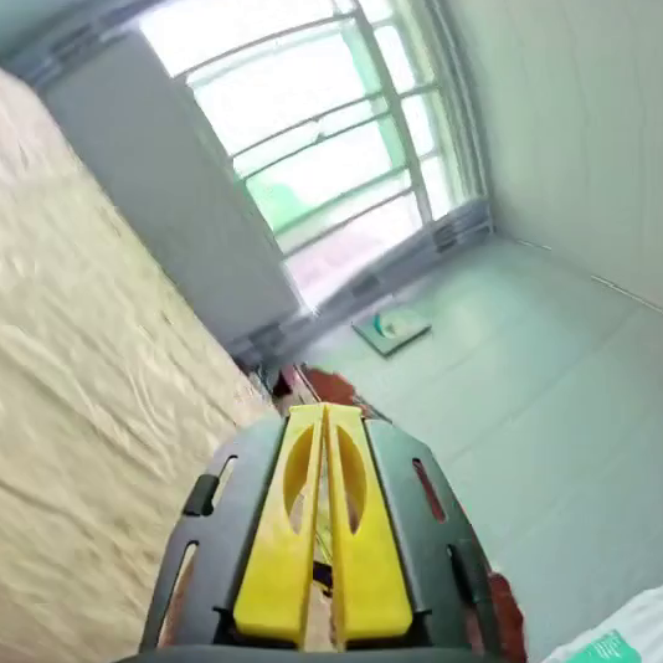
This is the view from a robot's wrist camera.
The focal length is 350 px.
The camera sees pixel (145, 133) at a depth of 2.46 m.
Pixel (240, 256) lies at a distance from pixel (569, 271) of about 3.59 m.
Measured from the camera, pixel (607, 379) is 2.36 m away.
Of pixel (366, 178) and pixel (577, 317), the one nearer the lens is pixel (577, 317).
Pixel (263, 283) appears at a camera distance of 3.60 m.
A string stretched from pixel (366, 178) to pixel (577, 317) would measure 2.63 m.
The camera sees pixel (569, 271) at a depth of 3.52 m.
